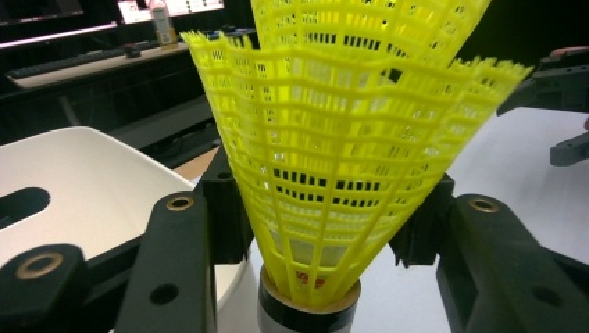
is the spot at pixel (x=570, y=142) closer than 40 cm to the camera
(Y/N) Y
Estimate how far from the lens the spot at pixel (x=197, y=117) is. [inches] 75.1 in
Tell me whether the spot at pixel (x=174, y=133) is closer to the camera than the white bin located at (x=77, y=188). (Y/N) N
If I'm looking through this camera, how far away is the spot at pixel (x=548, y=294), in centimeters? 5.4 cm
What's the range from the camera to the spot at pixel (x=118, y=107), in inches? 64.6 in
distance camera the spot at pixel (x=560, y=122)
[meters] 0.456 m
